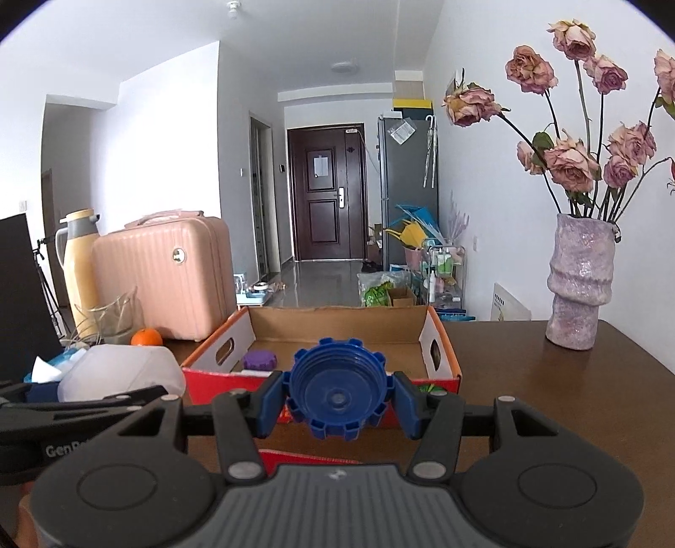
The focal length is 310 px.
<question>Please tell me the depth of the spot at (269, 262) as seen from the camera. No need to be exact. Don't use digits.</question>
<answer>Four hundred twelve centimetres</answer>
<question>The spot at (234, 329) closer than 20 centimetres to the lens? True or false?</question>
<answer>False</answer>
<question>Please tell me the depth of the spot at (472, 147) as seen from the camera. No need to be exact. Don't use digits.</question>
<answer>One hundred sixty-one centimetres</answer>
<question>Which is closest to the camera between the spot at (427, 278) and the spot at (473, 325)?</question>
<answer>The spot at (473, 325)</answer>
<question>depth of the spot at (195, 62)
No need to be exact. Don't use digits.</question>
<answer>Two hundred nine centimetres</answer>
